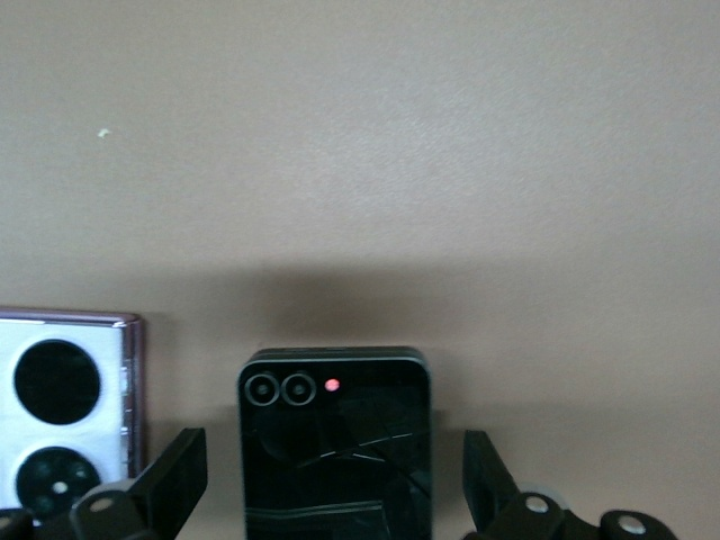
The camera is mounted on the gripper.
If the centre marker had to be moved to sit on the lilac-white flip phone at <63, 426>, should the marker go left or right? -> left
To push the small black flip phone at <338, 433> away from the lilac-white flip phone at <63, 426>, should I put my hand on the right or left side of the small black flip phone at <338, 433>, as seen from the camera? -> left
